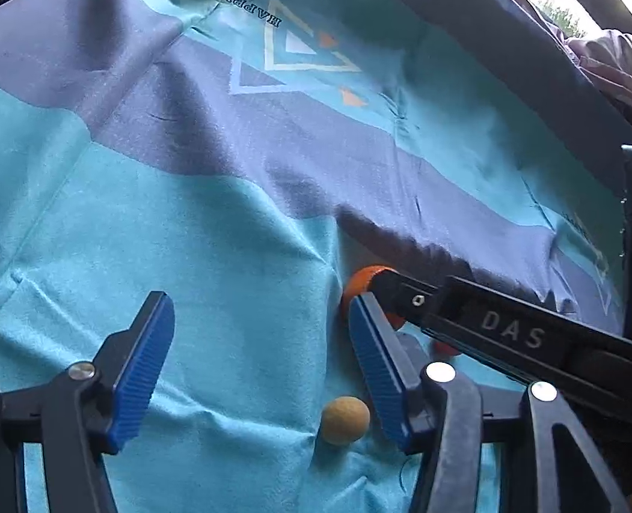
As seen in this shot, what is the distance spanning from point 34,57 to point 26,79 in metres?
0.03

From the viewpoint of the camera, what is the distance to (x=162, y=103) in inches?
9.09

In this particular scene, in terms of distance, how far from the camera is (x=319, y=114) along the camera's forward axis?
0.31 m

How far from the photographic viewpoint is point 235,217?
0.20 m

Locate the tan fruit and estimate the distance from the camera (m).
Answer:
(345, 421), 0.170 m

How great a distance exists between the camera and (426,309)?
15.1 cm

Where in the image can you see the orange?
[365,283]

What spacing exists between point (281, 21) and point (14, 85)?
30.5 cm

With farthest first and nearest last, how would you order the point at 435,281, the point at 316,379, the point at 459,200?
the point at 459,200, the point at 435,281, the point at 316,379

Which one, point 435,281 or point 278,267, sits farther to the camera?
point 435,281

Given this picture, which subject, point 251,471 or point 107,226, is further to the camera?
point 107,226

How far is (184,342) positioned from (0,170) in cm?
14.3

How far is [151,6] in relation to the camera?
0.846ft

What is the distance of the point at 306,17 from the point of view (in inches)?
15.01

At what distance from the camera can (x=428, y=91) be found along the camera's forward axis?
0.43m

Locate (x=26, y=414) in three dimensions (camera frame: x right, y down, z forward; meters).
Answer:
(-0.063, 0.039, 0.059)

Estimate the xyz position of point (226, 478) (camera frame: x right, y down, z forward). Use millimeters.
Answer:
(-34, 95, 132)

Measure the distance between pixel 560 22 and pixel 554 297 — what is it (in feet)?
4.37

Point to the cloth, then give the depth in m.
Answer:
[145,173], 0.201 m

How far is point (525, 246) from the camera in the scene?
34.8cm
